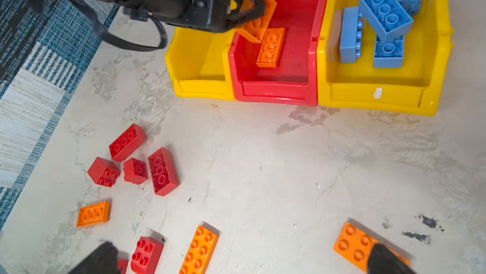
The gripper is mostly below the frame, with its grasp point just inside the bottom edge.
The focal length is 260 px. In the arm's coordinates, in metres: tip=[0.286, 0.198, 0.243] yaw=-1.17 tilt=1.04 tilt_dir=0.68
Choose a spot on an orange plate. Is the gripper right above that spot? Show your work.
Orange plate: pixel (353, 244)
Going straight down, the gripper lands at: (330, 267)
Error right in the image ≈ 0.027 m
Error up in the image ≈ 0.019 m
Image right, in the arm's axes = (cos(yaw), sin(yaw)) = (cos(-1.17), sin(-1.17)) = (0.390, -0.921)
Image up, in the arm's axes = (-sin(yaw), cos(yaw)) = (0.921, 0.390)
Move = error right × image right + error up × image up = 0.027 × (0.390, -0.921) + 0.019 × (0.921, 0.390) = (0.028, -0.017) m
Goal = tip + move = (0.286, 0.198) + (0.028, -0.017) = (0.314, 0.181) m
Length of the move = √(0.028² + (-0.017)²) = 0.033 m
Lined up (within 0.02 m)? 0.033 ≥ 0.02, so no
